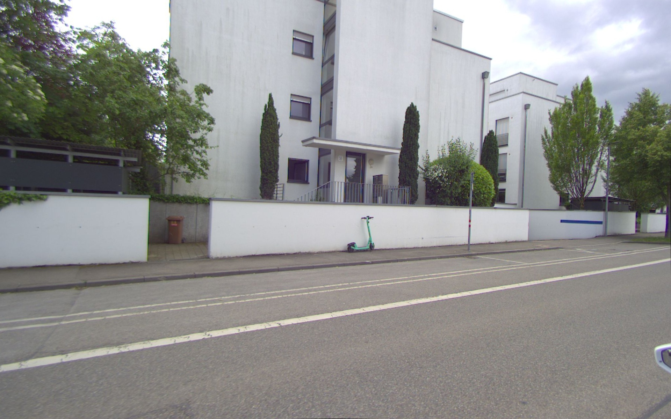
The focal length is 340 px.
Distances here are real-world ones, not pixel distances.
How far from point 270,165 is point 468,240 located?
30.6 ft

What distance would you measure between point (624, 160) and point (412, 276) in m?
25.5

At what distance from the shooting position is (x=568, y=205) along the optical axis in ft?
85.2

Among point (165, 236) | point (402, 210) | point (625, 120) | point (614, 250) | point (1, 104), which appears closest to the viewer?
point (1, 104)

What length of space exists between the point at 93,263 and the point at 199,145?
7227 mm

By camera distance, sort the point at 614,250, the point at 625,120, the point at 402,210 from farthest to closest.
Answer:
1. the point at 625,120
2. the point at 614,250
3. the point at 402,210

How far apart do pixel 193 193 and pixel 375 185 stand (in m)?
7.48

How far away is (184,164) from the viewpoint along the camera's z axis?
14.0 m

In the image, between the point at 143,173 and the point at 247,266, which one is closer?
the point at 247,266

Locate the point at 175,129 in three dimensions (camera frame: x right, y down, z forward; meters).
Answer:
(-5.24, -2.57, 11.11)

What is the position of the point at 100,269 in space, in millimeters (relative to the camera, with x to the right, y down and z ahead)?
(-5193, 1212, 7529)

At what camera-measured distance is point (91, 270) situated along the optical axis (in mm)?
7622

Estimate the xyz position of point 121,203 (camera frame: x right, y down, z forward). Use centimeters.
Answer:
(-527, -21, 838)

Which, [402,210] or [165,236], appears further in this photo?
[402,210]

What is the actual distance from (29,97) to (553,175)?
27.8 m

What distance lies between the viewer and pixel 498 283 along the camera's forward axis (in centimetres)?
747

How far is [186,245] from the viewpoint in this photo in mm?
10761

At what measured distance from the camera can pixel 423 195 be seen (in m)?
19.7

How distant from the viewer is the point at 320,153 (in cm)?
1631

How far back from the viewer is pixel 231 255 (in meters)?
9.73

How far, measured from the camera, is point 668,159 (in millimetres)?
20724

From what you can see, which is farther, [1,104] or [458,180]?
[458,180]

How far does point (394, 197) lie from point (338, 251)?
6.13 meters
